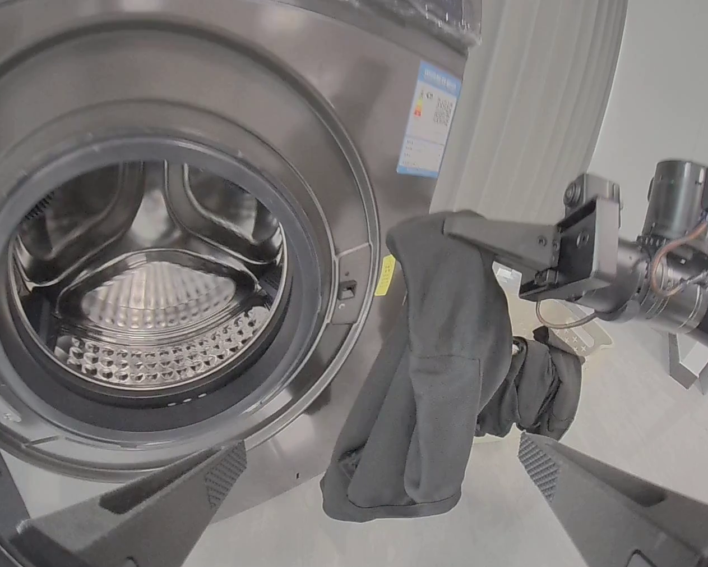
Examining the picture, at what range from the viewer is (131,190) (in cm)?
37.2

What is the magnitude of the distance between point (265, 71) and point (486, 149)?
1.07 meters

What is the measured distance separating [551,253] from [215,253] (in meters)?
0.52

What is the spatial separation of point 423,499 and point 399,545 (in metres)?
0.42

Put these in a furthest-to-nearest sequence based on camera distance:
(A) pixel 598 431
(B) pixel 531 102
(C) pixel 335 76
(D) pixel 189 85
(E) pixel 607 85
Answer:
(E) pixel 607 85, (B) pixel 531 102, (A) pixel 598 431, (C) pixel 335 76, (D) pixel 189 85

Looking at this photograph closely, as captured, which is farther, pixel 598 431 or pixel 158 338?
pixel 598 431

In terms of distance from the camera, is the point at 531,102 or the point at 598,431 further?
the point at 531,102

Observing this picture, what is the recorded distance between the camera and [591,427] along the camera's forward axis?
2.323ft

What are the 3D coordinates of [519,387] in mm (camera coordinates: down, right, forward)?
(192, 307, 472)

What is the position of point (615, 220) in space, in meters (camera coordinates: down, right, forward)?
(-0.035, 0.138, 0.118)

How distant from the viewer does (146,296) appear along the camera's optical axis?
468mm

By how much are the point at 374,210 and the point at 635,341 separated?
1.96 metres

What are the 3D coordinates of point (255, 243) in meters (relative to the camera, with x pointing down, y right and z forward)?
(-0.078, -0.192, 0.552)

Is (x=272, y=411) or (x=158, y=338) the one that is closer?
(x=272, y=411)

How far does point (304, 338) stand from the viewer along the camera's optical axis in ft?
1.07

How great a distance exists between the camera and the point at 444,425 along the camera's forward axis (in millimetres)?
177

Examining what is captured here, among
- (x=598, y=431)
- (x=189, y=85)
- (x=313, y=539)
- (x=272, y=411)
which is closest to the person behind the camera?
(x=189, y=85)

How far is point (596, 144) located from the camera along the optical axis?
1632 millimetres

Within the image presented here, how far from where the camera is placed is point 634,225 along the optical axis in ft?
5.11

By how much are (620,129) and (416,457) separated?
101.54 inches

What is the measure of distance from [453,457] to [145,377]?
0.39 metres

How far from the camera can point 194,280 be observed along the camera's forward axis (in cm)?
51.8

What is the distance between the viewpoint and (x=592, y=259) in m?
0.12
